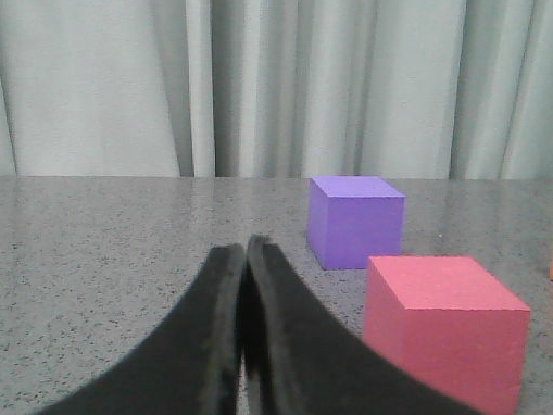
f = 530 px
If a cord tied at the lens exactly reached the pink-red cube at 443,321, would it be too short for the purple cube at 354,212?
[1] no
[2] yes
2
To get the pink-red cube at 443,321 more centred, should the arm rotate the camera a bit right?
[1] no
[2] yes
2
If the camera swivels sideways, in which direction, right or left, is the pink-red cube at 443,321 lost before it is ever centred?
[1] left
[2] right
1
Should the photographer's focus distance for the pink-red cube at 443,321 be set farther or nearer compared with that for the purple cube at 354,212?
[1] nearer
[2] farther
1
